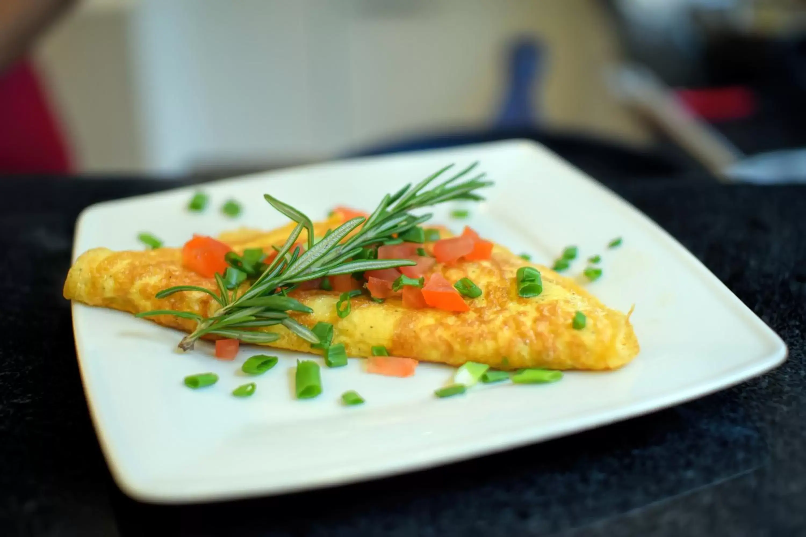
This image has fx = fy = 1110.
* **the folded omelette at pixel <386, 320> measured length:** 0.219 m
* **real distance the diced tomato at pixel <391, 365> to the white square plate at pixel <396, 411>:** 0.029 m
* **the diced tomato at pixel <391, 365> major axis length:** 0.018 m
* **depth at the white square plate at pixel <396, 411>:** 0.390 m
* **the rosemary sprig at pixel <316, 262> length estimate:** 0.133 m
